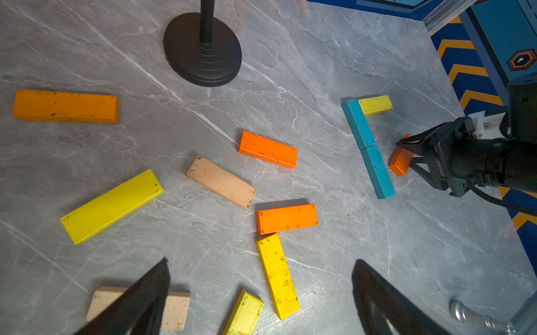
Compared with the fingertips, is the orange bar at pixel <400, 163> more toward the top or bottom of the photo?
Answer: The orange bar at pixel <400, 163> is nearer the top of the photo than the fingertips.
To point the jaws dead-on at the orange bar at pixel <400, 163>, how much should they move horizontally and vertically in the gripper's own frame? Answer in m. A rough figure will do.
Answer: In the end effector's frame, pointing the fingers straight at the orange bar at pixel <400, 163> calls for a shift of 0.27 m right and 0.08 m down.
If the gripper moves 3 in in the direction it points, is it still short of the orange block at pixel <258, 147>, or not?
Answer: Yes
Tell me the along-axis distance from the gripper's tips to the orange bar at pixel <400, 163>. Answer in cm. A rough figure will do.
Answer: 26 cm.
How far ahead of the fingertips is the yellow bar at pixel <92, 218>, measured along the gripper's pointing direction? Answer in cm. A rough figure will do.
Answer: About 9 cm along the axis.
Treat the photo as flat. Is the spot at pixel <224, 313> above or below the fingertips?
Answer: The spot at pixel <224, 313> appears below the fingertips in the photo.
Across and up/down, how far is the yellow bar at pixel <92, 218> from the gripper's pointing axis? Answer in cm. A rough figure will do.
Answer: Move the gripper 17 cm left and 4 cm down.
